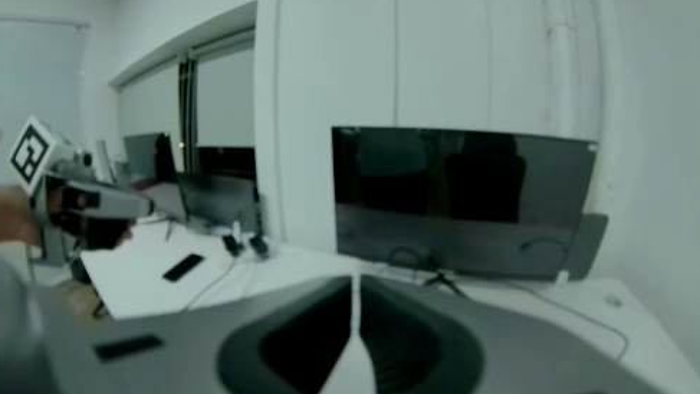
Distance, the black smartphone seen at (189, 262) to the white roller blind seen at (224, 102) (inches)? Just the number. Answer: 34.8
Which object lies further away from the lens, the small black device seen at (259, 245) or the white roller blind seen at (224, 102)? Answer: white roller blind
